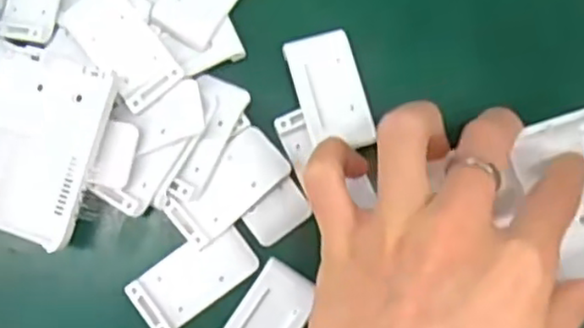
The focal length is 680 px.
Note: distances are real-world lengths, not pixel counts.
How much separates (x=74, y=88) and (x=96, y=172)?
40mm

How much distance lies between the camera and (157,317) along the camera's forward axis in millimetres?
290

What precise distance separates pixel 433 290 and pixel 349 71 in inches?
4.42

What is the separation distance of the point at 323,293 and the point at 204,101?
0.10 metres

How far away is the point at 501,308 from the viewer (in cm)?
22.8

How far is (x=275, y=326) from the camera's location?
0.981 feet

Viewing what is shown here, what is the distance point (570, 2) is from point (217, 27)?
0.16 metres

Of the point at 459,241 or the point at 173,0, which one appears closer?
the point at 459,241

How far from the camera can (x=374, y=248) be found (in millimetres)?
252

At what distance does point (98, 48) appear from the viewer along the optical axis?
0.28 metres

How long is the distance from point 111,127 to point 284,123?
76mm

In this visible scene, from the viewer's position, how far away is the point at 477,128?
274mm

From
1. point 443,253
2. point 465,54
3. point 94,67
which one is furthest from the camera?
point 465,54

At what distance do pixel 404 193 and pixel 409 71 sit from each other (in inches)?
3.63

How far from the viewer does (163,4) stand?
298 mm

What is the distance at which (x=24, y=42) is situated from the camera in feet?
0.94

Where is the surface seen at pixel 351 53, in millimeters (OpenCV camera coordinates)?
(26, -49, 307)

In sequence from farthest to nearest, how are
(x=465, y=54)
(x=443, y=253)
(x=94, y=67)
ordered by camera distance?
(x=465, y=54)
(x=94, y=67)
(x=443, y=253)

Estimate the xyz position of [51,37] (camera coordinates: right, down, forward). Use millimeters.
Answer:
(-106, -56, 290)

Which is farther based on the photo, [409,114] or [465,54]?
[465,54]

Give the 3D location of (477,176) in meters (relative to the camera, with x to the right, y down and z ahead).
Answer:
(0.066, 0.004, 0.254)

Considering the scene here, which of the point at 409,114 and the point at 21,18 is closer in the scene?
the point at 409,114

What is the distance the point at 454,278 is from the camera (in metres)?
0.23
